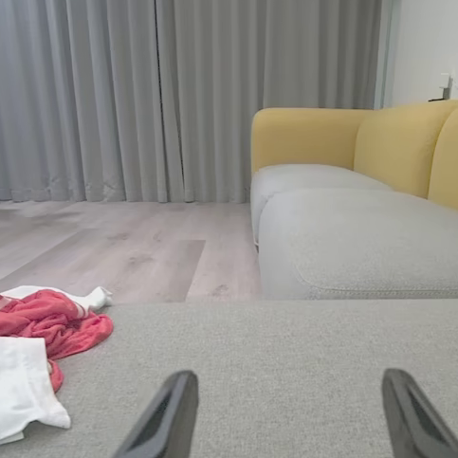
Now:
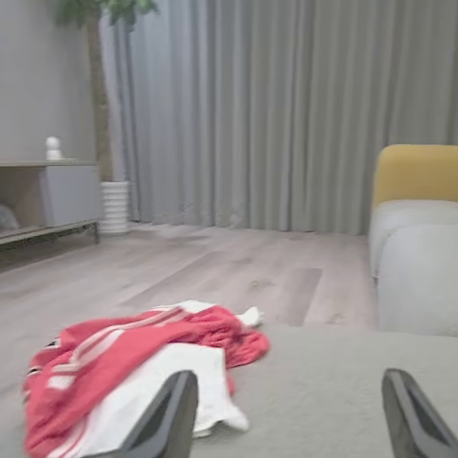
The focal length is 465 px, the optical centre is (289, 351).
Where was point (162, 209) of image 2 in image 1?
[23, 184]
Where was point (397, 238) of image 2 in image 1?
[273, 204]
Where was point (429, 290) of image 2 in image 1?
[296, 255]
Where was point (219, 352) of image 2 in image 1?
[40, 342]
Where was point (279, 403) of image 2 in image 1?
[111, 391]
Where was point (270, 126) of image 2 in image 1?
[136, 90]
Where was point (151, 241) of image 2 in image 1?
[11, 221]
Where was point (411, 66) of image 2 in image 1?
[277, 26]
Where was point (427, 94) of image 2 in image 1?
[295, 55]
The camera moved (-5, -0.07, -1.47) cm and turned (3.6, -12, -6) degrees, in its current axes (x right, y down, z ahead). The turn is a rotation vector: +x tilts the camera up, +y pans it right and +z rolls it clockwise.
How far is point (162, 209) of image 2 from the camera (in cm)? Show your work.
In image 1: (23, 184)
Lens distortion: too large to triangulate
Depth: about 397.0 cm
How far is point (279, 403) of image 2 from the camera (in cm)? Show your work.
In image 1: (111, 391)
Lens distortion: small
Without the rotation = (111, 391) rotated by (-3.6, 12, 6) degrees = (210, 405)
Parallax in x = 210 - 279 = -69 px
Pixels from centre = 210 - 289 = -79 px
Depth = (focal length * move right - pixels from centre * move ahead) / parallax = (465 * (-5) - (-79) * (-1.47)) / (-69) = (-2325 - 116.13) / (-69) = -2441.13 / (-69) = 35.4 cm
